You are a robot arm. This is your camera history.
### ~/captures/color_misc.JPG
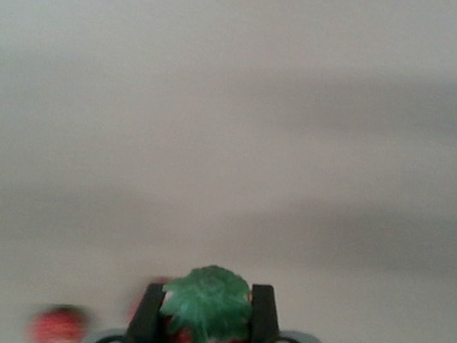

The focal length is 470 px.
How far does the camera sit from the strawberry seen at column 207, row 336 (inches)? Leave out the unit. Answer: 5.0
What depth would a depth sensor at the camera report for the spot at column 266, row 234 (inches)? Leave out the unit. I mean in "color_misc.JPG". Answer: 11.1
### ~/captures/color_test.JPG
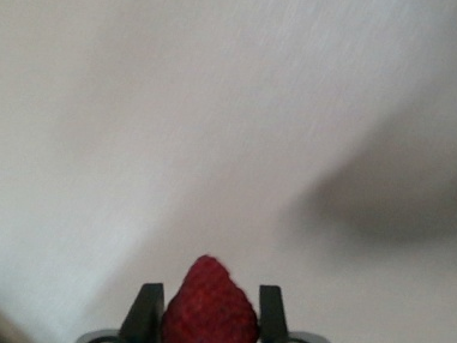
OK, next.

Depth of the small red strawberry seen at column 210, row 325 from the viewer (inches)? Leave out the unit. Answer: 5.4
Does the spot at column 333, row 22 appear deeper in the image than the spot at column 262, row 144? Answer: No
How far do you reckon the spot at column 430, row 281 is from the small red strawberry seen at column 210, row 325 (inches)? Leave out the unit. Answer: 4.1
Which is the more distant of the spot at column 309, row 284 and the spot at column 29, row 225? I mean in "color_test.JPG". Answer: spot at column 29, row 225
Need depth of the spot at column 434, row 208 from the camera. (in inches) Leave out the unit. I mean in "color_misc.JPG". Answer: 10.5
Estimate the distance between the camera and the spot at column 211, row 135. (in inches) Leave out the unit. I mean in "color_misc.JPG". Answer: 10.4
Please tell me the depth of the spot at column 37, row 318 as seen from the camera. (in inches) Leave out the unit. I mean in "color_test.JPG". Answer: 14.9
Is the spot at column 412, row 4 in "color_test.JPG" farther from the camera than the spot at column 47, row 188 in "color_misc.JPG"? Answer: No
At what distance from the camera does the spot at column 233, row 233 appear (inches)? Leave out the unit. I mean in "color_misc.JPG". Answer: 11.1
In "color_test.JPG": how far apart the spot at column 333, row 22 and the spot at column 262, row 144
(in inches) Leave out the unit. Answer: 2.5
